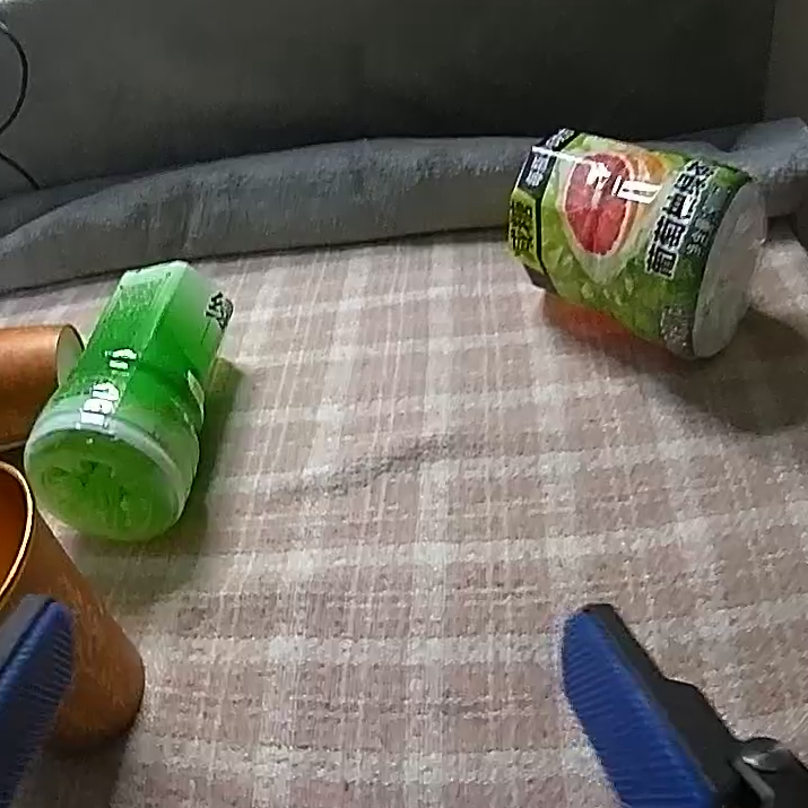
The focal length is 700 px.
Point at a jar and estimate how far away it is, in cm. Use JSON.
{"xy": [127, 409], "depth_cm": 24.4}
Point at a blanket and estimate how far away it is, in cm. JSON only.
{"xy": [420, 500], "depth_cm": 26.1}
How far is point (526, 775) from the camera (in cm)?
17.7
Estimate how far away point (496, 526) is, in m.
0.244
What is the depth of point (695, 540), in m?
0.217
